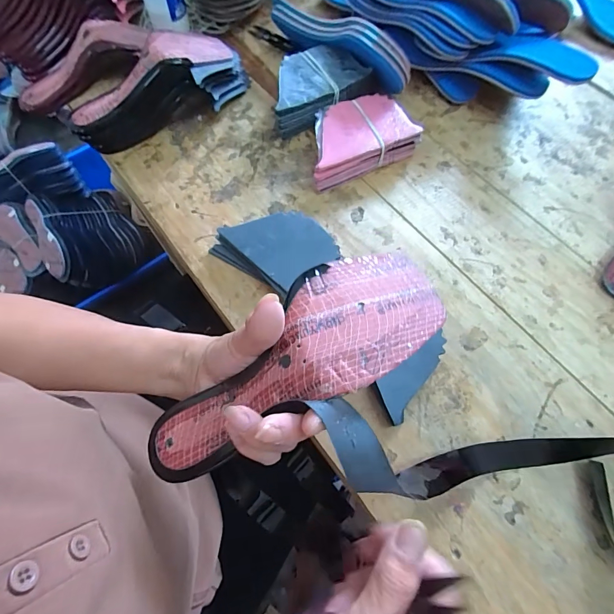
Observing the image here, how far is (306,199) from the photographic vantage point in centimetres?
45.3

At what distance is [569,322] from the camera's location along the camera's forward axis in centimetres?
38.9

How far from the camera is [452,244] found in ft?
1.41

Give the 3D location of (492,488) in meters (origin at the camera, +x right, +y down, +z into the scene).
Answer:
(0.166, 0.162, 0.329)

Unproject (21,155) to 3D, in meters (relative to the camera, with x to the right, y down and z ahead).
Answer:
(-0.816, -0.434, 1.053)

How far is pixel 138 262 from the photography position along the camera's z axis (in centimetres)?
99.9

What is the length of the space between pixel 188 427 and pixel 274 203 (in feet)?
0.95

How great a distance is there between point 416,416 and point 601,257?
11.25 inches

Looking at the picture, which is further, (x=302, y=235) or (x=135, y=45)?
(x=135, y=45)

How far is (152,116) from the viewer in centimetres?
48.1

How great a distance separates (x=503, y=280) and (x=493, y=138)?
21.1 centimetres

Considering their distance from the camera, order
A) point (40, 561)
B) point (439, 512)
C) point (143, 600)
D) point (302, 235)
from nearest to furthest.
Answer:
1. point (40, 561)
2. point (143, 600)
3. point (439, 512)
4. point (302, 235)

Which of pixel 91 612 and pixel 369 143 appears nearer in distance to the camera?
pixel 91 612

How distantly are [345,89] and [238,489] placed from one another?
0.50m

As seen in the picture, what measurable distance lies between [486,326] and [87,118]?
20.84 inches

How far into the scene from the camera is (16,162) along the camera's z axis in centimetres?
104.9

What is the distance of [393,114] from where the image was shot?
456 millimetres

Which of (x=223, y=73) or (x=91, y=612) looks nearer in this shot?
(x=91, y=612)

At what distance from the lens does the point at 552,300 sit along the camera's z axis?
1.306 feet

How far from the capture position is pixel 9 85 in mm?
1390

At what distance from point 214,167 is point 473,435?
1.405 ft

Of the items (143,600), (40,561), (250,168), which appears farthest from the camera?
(250,168)

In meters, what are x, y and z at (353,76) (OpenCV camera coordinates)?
(0.060, -0.298, 0.477)
